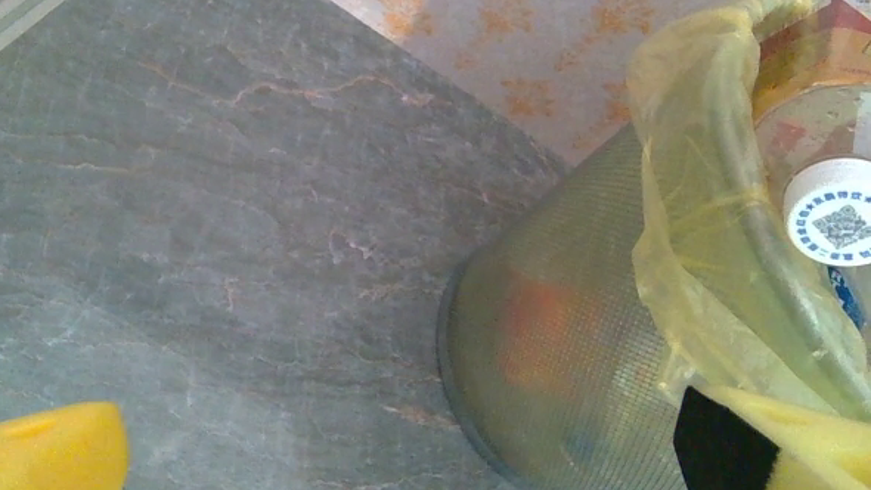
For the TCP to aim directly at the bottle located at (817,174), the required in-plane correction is 12.8 centimetres right and 0.2 centimetres up.
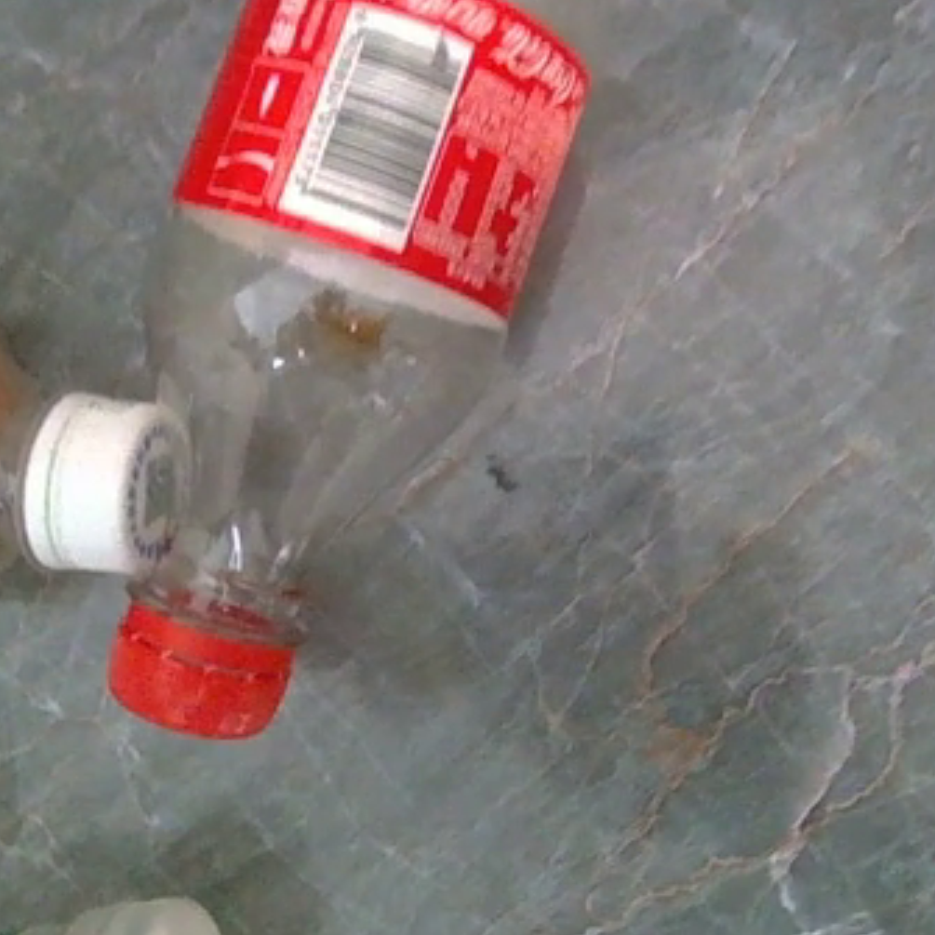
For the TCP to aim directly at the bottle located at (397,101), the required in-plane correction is 1.2 centimetres left and 3.4 centimetres up.
